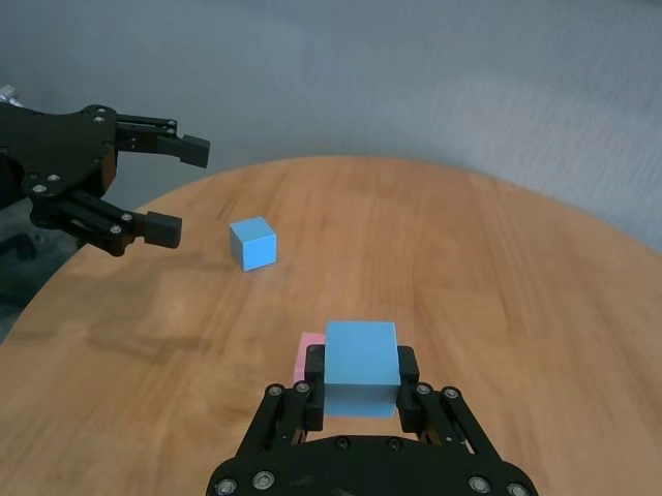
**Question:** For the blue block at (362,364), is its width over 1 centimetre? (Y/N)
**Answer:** Y.

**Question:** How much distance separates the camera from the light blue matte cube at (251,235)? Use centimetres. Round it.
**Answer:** Along the camera's viewing axis, the light blue matte cube at (251,235) is 34 centimetres out.

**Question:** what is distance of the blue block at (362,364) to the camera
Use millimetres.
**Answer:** The camera is separated from the blue block at (362,364) by 150 millimetres.

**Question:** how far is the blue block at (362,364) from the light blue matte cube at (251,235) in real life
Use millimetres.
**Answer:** Measured in 3D, the distance from the light blue matte cube at (251,235) to the blue block at (362,364) is 208 millimetres.

